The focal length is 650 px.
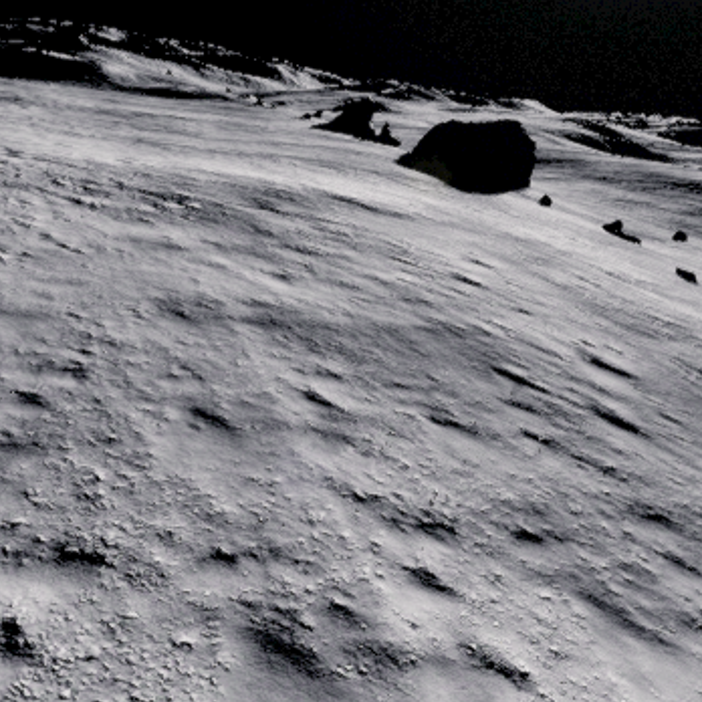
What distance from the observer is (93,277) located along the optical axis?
14.1 meters

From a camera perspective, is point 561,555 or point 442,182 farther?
point 442,182

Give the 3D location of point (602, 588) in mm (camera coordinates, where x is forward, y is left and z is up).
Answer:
(8212, -3161, -2939)

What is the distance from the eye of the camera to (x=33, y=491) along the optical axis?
7417 mm

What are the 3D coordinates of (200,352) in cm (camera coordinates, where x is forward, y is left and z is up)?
(1141, 260, 2)

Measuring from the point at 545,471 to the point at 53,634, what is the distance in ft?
24.3

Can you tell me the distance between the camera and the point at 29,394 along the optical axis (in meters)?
9.21

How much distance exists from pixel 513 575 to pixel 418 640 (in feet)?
6.33

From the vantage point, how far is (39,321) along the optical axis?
37.3 ft

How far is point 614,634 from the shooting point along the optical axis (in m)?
7.48

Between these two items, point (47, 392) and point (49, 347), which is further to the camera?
point (49, 347)

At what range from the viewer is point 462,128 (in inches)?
2675

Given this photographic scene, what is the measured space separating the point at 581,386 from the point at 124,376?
9544 millimetres

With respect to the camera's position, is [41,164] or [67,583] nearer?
[67,583]

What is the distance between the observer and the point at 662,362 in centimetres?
1719

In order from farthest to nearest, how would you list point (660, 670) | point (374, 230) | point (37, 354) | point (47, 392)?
point (374, 230)
point (37, 354)
point (47, 392)
point (660, 670)

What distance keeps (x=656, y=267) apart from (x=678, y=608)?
3315 cm

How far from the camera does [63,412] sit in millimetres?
8953

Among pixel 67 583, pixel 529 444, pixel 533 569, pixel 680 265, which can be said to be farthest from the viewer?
pixel 680 265

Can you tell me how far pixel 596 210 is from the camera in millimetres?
72431

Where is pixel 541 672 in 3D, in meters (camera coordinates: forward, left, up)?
(6.60, -1.91, -3.17)

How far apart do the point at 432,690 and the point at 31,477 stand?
4.94 meters

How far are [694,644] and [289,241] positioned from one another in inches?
612
